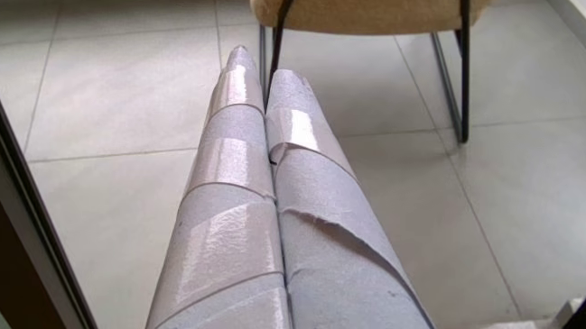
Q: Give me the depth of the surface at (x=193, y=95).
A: The surface at (x=193, y=95) sits about 173 centimeters away.
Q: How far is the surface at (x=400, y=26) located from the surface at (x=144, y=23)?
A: Just about 94 centimeters.
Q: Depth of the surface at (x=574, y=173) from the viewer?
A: Looks like 161 centimeters.
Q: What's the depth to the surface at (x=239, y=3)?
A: Roughly 204 centimeters from the viewpoint.
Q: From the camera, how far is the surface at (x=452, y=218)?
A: Approximately 150 centimeters.
